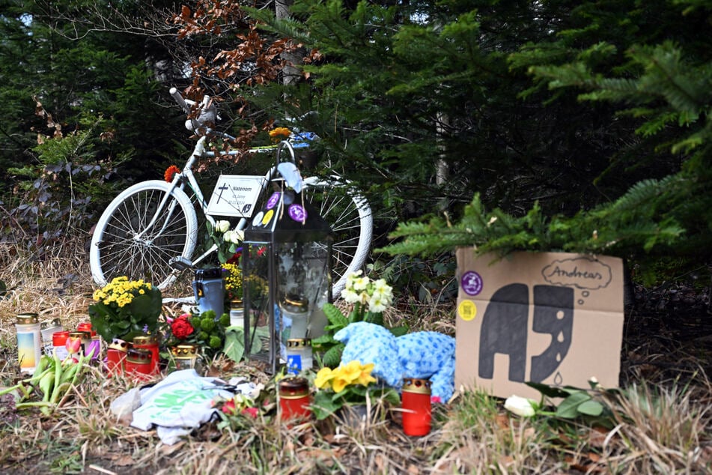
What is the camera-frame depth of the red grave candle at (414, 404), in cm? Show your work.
Opposite edges: (415, 378), (417, 437)
Real size across the line of sight: about 17.8 cm
Apparent size = sqrt((417 - 415)^2 + (437 - 378)^2) = 59 px
Focal length: about 580 px
Distance from the camera = focal length * real size / apparent size = 580 * 17.8 / 59 = 175.0 cm
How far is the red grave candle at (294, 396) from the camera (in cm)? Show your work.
Opposite edges: (294, 376), (294, 419)
Real size across the line of sight: about 13.2 cm
Apparent size = 419 - 376 = 43 px
Distance from the camera = focal length * real size / apparent size = 580 * 13.2 / 43 = 178.0 cm
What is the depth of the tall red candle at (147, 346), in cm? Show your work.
Opposite edges: (148, 335), (151, 375)
Real size across the line of sight: about 16.2 cm
Apparent size = sqrt((151 - 148)^2 + (375 - 335)^2) = 40 px
Distance from the camera = focal length * real size / apparent size = 580 * 16.2 / 40 = 234.9 cm
